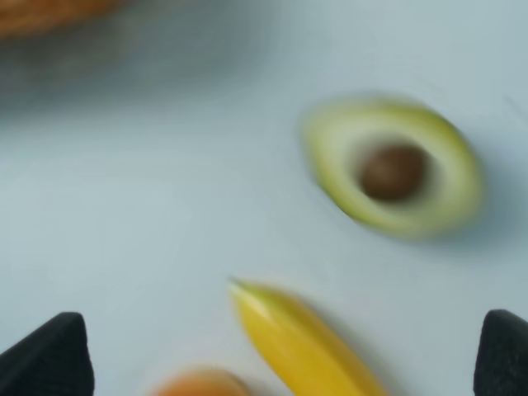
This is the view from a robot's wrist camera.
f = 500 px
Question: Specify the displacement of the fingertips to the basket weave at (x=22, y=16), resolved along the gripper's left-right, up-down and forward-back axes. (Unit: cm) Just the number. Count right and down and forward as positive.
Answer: [-12.9, -6.3, +18.1]

